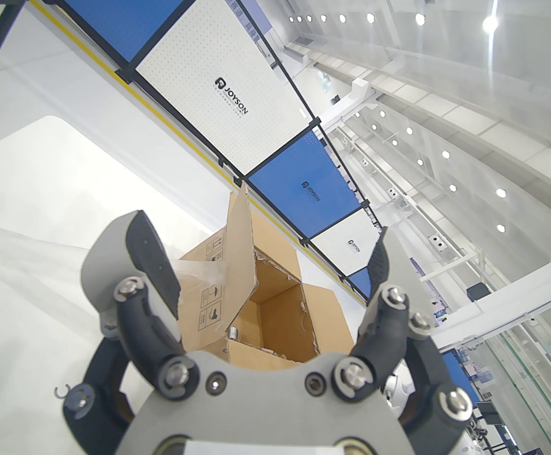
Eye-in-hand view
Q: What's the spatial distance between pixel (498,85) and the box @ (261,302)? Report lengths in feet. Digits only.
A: 21.9
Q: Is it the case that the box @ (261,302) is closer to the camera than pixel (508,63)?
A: Yes.
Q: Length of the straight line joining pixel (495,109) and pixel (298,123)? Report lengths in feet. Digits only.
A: 17.2
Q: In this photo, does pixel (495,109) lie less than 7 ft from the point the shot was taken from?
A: No.
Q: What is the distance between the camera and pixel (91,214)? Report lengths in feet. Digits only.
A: 1.4
